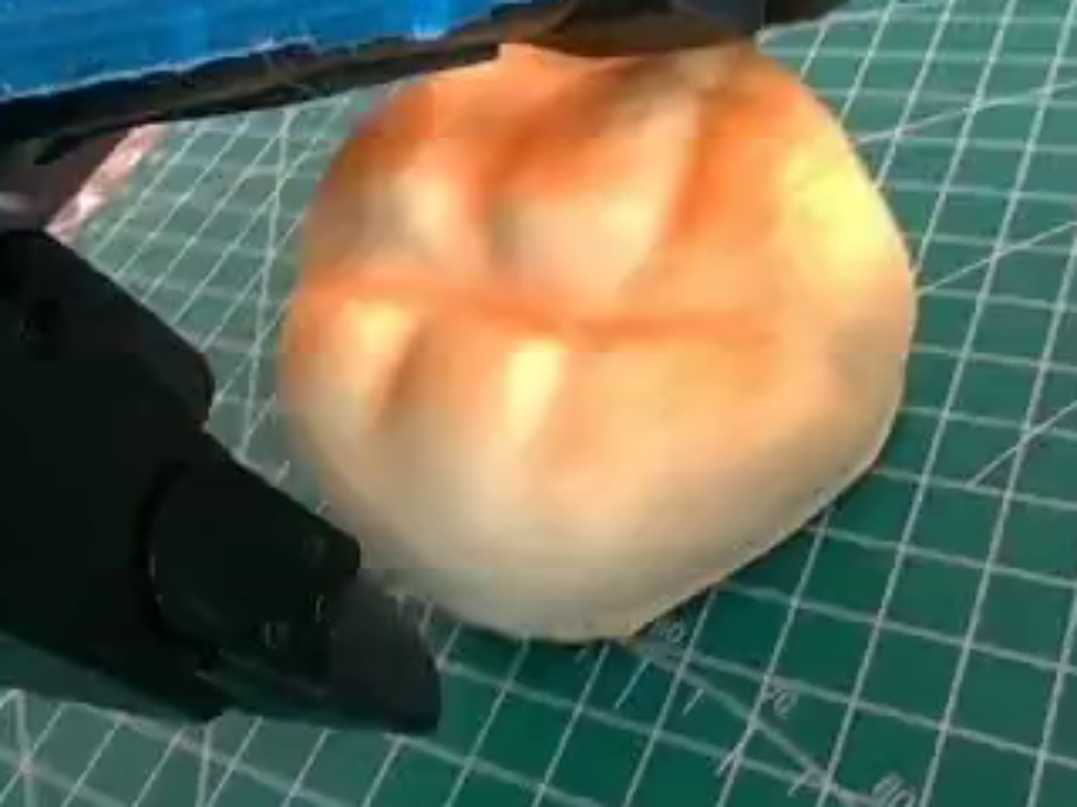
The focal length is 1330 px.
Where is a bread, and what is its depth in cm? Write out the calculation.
Location: (600, 321)
Opposite edges: (317, 479), (857, 156)
Size in pixels = √((857 - 317)² + (479 - 156)²) = 629 px
Physical size ≈ 7.0 cm
Distance from the camera = focal length × physical size / size in pixels = 1330 × 7.0 / 629 = 14.8 cm
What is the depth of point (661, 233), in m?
0.137
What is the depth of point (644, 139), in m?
0.142
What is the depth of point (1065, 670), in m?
0.134
